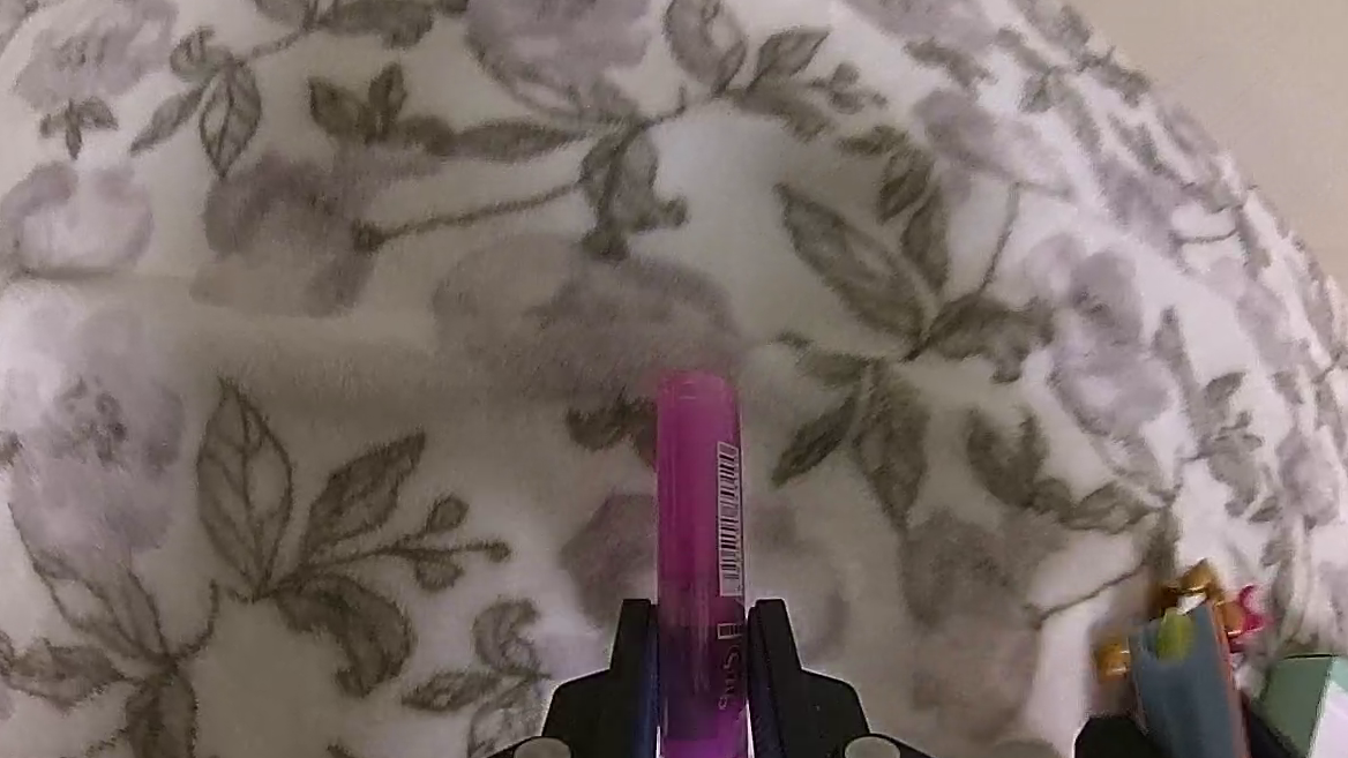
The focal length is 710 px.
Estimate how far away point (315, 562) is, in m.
0.14
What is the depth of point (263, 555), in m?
0.14
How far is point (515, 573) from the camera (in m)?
0.15
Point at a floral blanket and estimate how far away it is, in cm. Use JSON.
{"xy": [294, 225], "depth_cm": 15.5}
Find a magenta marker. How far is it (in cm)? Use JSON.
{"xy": [698, 571], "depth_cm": 11.3}
